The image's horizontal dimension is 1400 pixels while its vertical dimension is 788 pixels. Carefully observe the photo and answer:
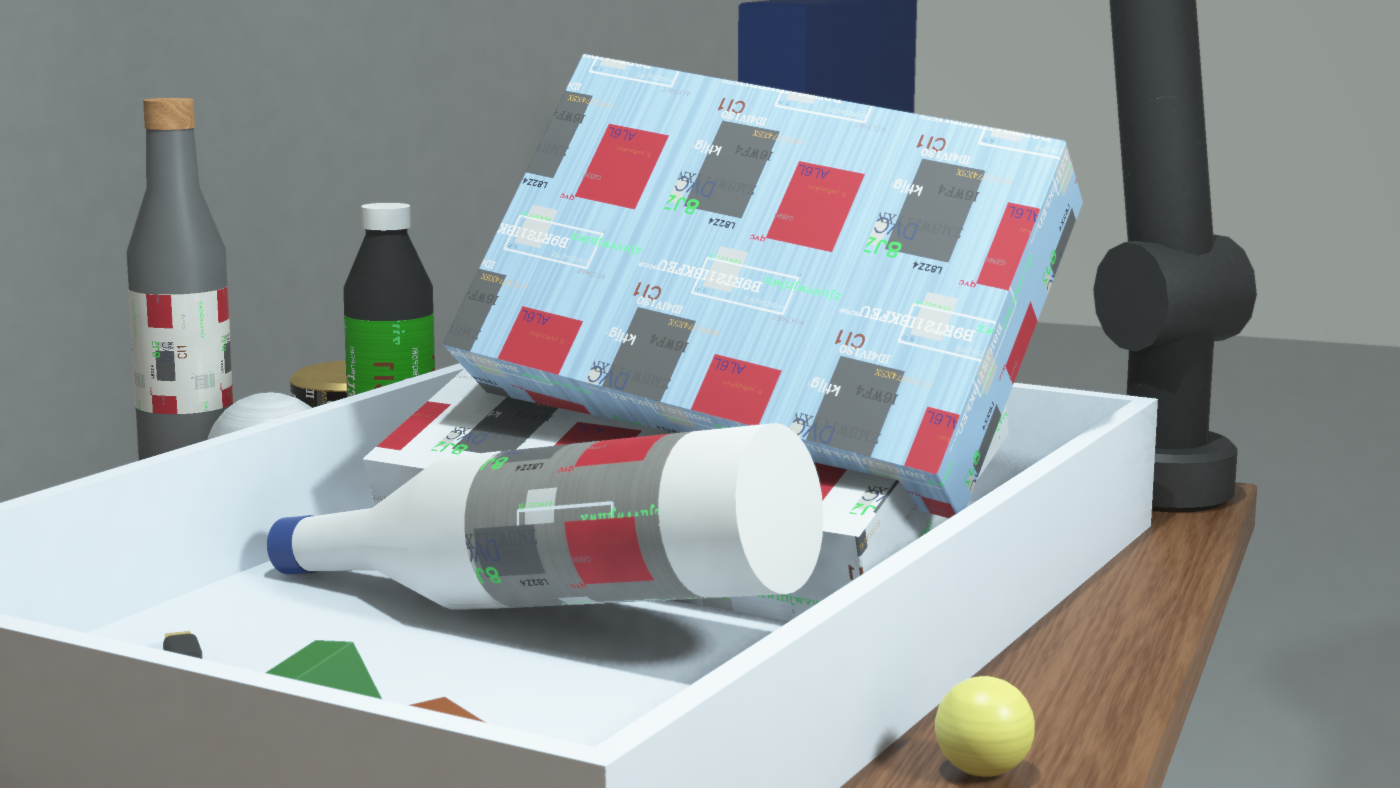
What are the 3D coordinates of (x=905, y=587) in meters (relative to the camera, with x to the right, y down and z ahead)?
(0.086, 0.081, 0.846)

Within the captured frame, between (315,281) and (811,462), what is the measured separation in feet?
10.840

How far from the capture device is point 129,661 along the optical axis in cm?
73.5

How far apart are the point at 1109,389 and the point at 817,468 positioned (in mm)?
3893

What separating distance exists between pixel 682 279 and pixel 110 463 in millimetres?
2906

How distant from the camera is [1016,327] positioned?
100.9 cm

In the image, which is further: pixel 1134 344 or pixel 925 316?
pixel 1134 344

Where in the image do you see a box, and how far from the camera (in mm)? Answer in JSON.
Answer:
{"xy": [773, 270], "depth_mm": 1031}

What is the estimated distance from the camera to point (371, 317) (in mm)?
1244

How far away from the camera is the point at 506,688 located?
35.60 inches

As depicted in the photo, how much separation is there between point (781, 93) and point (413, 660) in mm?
361

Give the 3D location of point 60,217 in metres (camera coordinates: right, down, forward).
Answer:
(-1.126, -0.311, 3.575)

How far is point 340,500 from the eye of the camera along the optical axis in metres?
1.135

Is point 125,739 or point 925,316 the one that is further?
point 925,316

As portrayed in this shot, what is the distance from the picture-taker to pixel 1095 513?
107.1 cm

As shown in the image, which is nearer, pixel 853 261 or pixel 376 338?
pixel 853 261

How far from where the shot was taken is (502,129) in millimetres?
4541

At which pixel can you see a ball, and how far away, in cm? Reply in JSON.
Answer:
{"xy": [984, 726], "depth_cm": 79.9}

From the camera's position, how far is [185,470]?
102.2 cm
